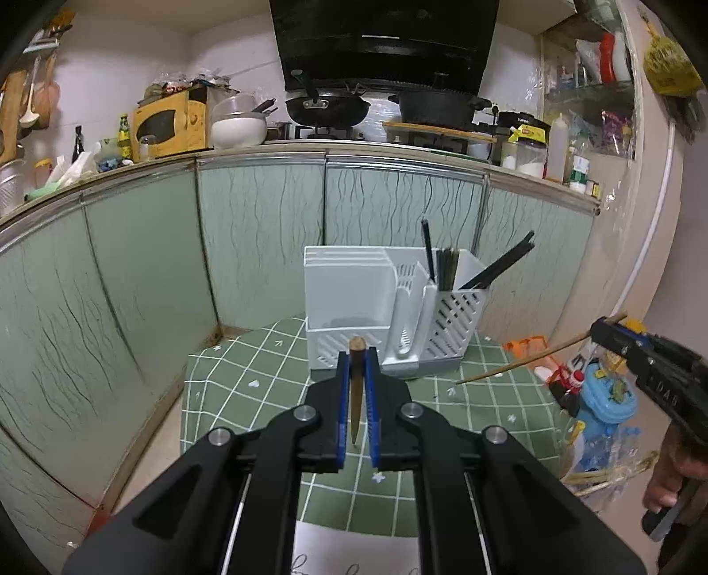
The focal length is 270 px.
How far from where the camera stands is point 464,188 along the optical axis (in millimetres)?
667

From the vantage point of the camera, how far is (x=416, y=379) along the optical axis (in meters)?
0.403

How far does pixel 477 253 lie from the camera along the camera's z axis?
0.741 m

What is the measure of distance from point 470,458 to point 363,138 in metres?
1.328

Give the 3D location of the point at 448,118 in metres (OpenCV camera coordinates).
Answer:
(0.324, -0.604, 0.752)

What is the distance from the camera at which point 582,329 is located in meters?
0.678

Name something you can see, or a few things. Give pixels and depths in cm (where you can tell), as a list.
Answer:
- white lidded bowl (239, 126): 65.0 cm
- black pot (438, 109): 74.1 cm
- black range hood (382, 41)
- yellow microwave (171, 123): 76.6 cm
- black wok (326, 109): 76.0 cm
- green tablecloth (248, 376): 37.7 cm

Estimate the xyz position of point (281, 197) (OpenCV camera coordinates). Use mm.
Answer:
(-215, -286, 752)

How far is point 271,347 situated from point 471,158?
0.738m

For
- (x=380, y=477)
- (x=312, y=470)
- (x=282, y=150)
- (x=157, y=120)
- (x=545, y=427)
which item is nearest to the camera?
(x=312, y=470)

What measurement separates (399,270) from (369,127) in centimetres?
103.8

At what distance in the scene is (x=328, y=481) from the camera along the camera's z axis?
0.255m

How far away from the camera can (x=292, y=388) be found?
1.223 ft

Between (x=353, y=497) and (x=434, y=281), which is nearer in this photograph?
(x=353, y=497)

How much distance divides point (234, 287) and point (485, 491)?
1.011 metres

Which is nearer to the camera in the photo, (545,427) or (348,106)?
(545,427)

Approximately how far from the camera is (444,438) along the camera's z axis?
0.065 metres

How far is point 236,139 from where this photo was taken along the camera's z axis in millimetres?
673
